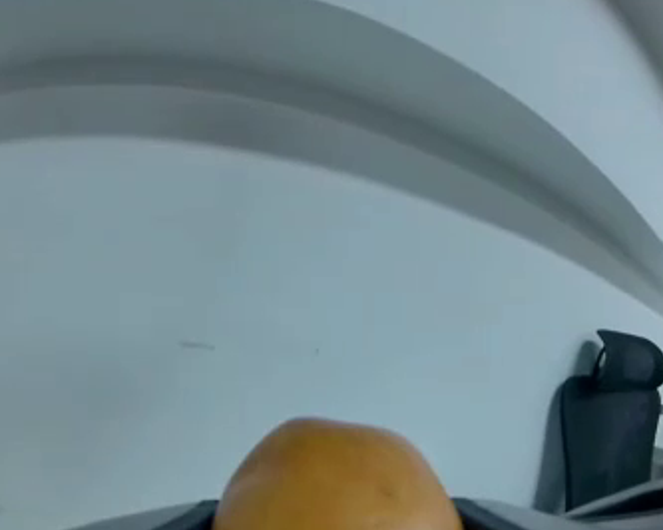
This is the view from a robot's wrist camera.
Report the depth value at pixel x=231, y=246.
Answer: About 41.9 cm.
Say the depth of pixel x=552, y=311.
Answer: About 63.4 cm.
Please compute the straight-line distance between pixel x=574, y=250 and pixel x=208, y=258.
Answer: About 87.5 cm.
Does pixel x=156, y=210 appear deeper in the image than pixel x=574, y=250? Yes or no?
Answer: No.
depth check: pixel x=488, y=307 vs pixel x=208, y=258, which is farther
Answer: Pixel x=488, y=307.
